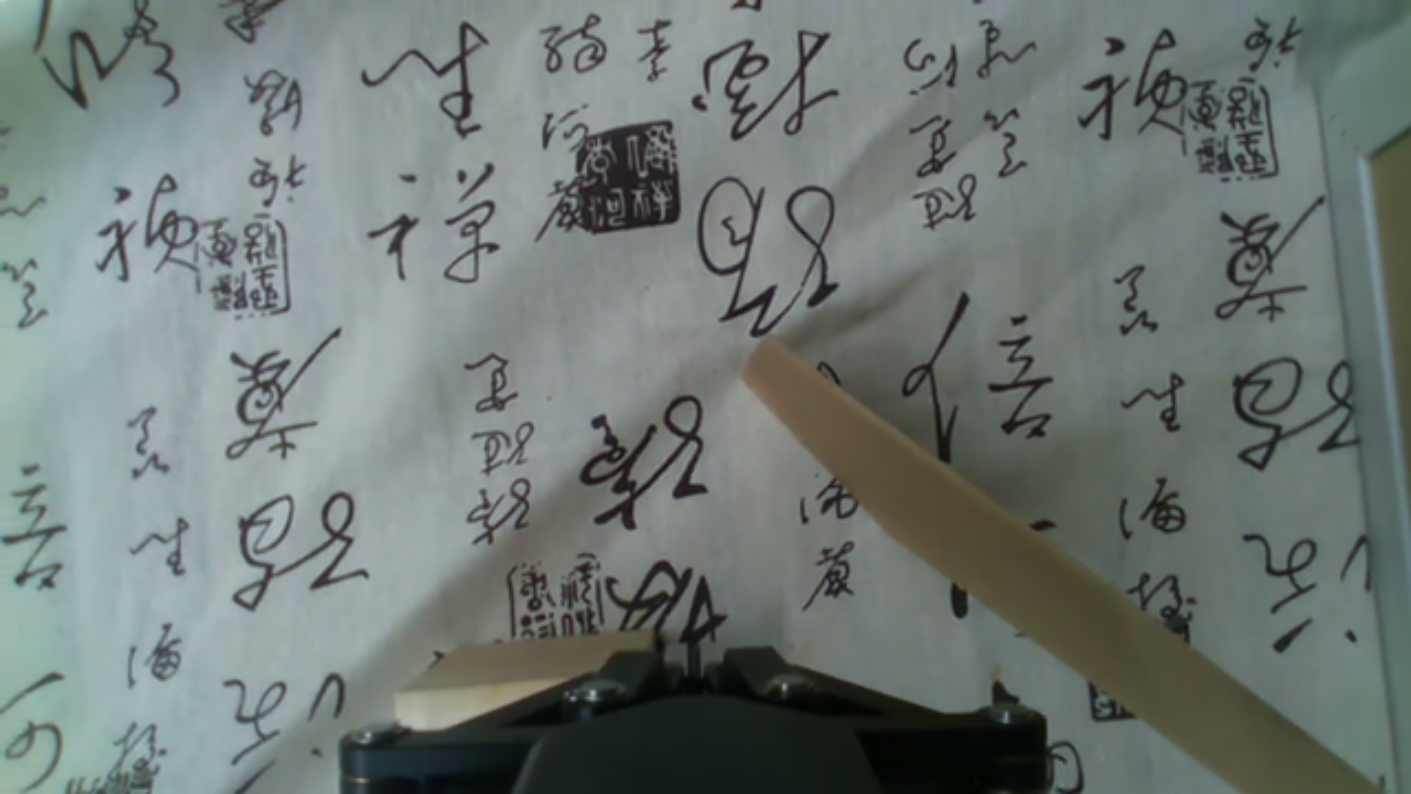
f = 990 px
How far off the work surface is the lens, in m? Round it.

0.30 m

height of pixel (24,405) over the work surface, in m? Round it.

0.00 m

